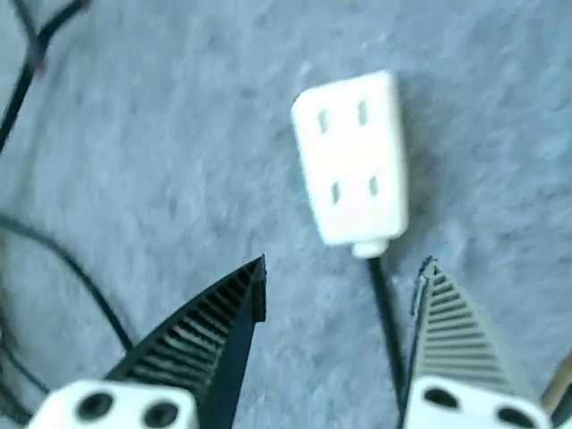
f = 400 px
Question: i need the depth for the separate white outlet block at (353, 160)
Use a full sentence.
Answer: The separate white outlet block at (353, 160) is at a depth of 4.9 inches.

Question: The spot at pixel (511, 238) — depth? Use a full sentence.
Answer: From the viewpoint of this photo, the spot at pixel (511, 238) is 5.2 inches away.

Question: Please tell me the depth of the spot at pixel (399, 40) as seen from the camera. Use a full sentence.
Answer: The distance between the lens and the spot at pixel (399, 40) is 5.1 inches.

